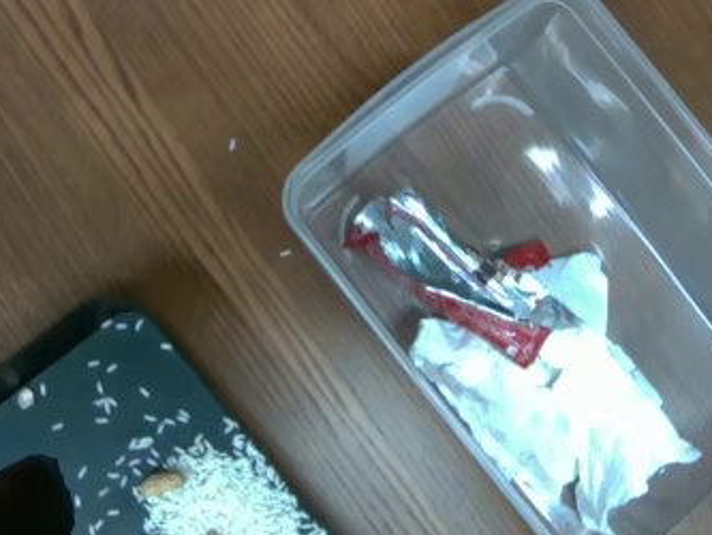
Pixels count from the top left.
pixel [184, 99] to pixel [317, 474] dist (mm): 231
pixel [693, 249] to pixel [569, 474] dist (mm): 151
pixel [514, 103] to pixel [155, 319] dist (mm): 250
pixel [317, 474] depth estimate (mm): 406
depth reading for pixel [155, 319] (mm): 403
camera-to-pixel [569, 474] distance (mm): 404
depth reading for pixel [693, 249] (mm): 395
